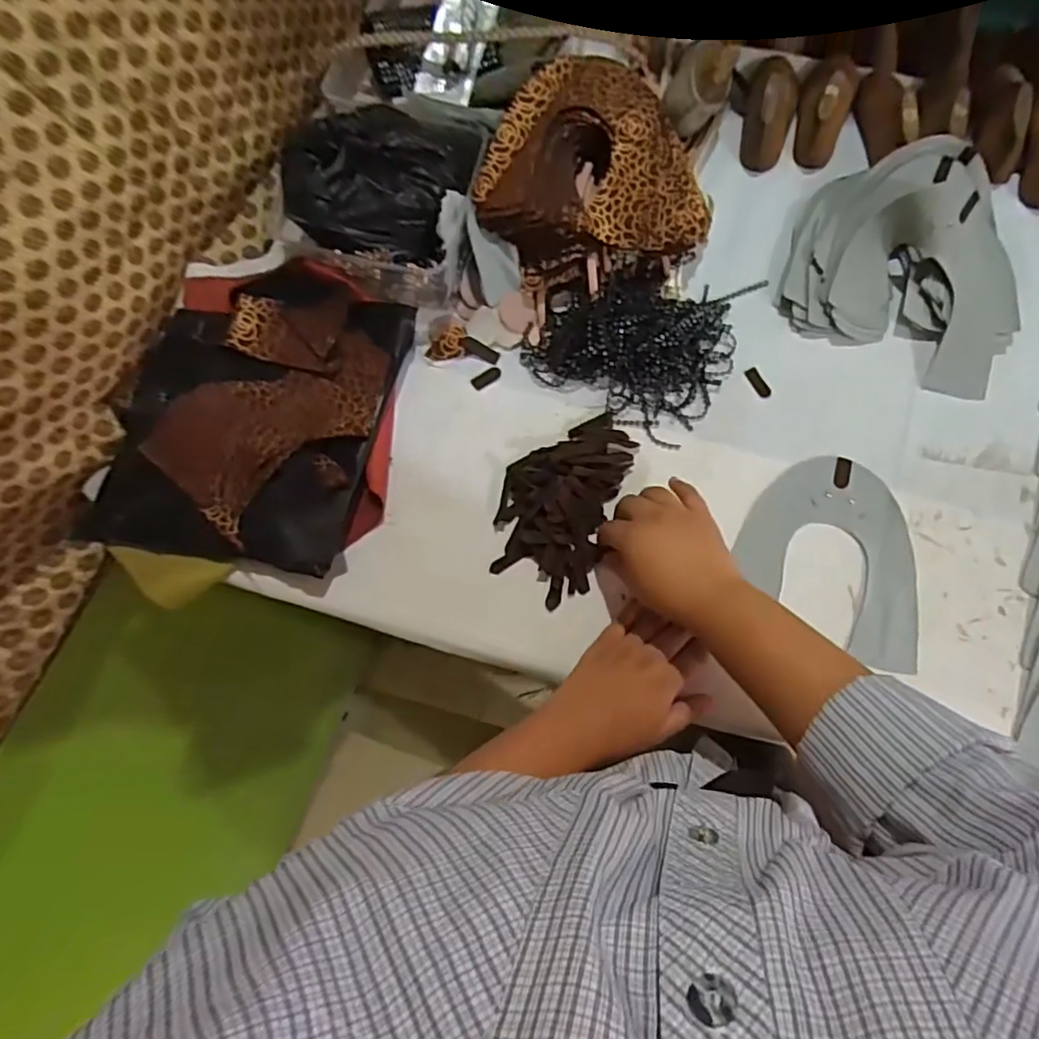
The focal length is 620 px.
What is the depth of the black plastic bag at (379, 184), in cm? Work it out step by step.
Edge pixels: (289, 135), (463, 194)
Actual span ≈ 15.3 cm
Apparent span = √((463 - 289)² + (194 - 135)²) = 184 px
Depth = focal length × actual span / apparent span = 620 × 15.3 / 184 = 51.6 cm
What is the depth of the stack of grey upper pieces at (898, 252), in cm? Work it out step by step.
Edge pixels: (933, 135), (933, 392)
Actual span ≈ 22.7 cm
Apparent span = 392 - 135 = 257 px
Depth = focal length × actual span / apparent span = 620 × 22.7 / 257 = 54.8 cm
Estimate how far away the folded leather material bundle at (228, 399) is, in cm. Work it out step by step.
Edge pixels: (319, 260), (207, 560)
Actual span ≈ 26.9 cm
Apparent span = √((319 - 207)² + (560 - 260)²) = 320 px
Depth = focal length × actual span / apparent span = 620 × 26.9 / 320 = 52.1 cm
